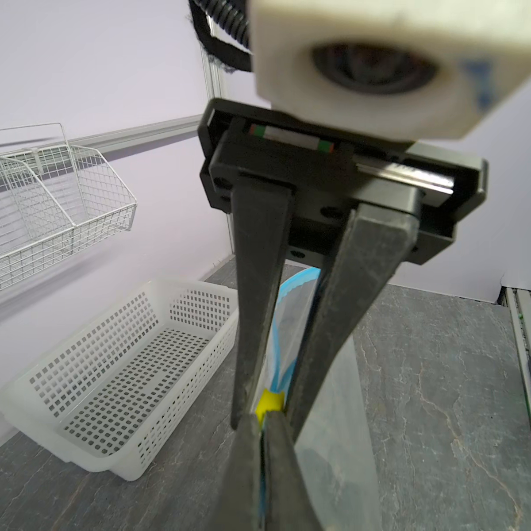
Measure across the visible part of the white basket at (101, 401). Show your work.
Physical size ≈ 36.1 cm
Edges: (55, 455), (179, 281)
Apparent size = √((179 − 55)² + (455 − 281)²) = 214 px
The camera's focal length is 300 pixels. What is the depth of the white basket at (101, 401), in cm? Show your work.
Distance = focal length × physical size / apparent size = 300 × 36.1 / 214 = 50.6 cm
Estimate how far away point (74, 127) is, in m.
0.53
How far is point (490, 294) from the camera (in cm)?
71.0
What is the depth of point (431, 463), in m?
0.39
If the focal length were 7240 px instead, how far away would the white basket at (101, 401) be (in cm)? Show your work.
Distance = focal length × physical size / apparent size = 7240 × 36.1 / 214 = 1221.3 cm
